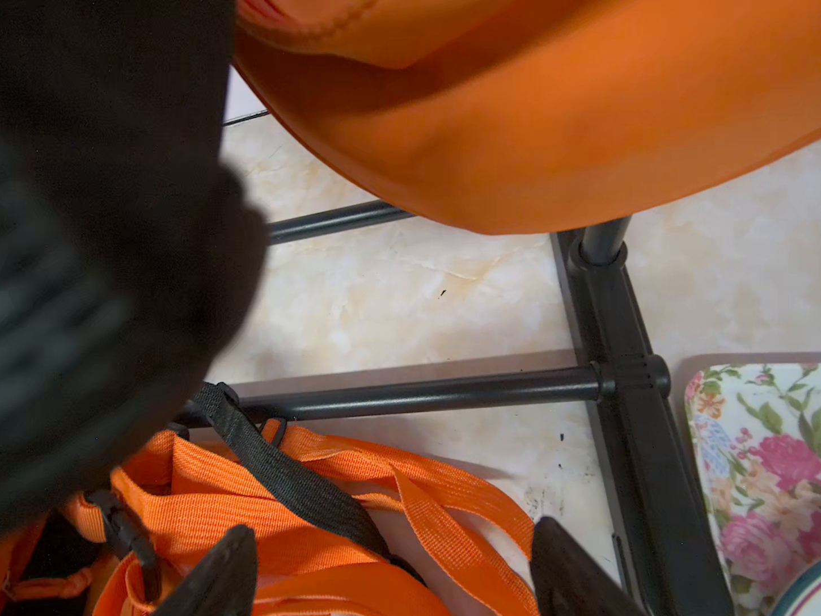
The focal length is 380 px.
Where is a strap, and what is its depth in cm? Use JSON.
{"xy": [314, 500], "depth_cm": 23.1}
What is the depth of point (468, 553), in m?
0.206
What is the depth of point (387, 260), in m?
0.340
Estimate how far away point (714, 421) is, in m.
0.221
